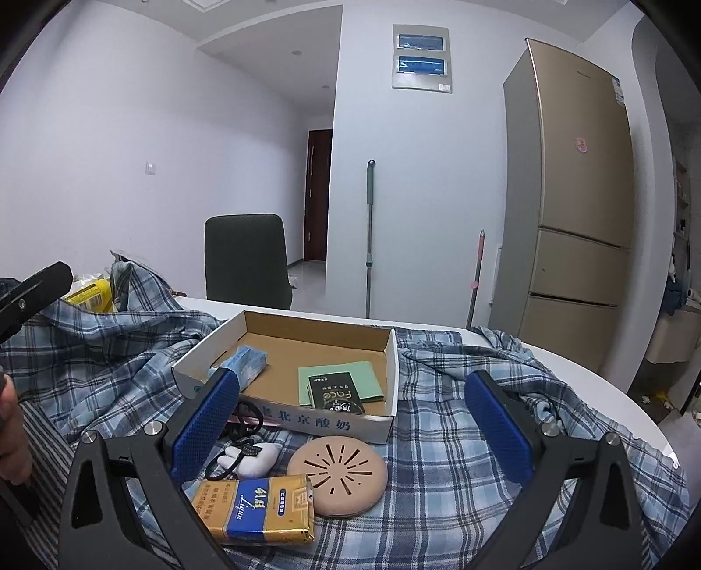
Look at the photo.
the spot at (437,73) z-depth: 41.4 inches
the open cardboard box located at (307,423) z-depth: 9.1 inches
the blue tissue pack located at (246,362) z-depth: 12.0 inches
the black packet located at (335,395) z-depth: 10.4 inches
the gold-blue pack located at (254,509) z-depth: 4.8 inches
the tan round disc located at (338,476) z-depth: 7.0 inches
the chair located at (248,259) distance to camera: 43.1 inches
